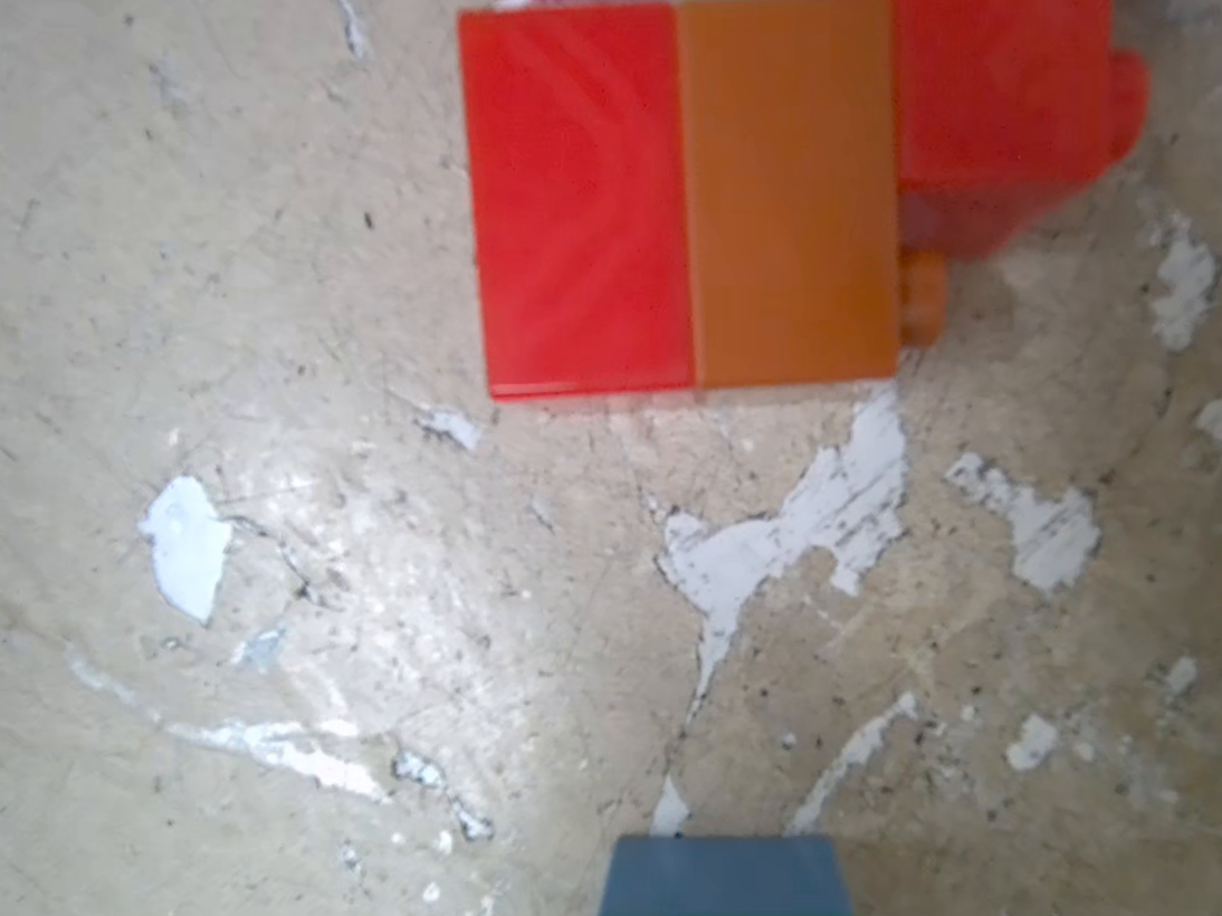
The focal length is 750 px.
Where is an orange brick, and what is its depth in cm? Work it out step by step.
Position in the image: (792, 182)
Edges: (688, 194), (896, 183)
Apparent size = sqrt((896 - 688)**2 + (194 - 183)**2) = 208 px
True size ~ 1.9 cm
Depth = focal length * true size / apparent size = 750 * 1.9 / 208 = 6.9 cm
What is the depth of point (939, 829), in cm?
10.9
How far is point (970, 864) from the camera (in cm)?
11.0
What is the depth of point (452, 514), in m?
0.10
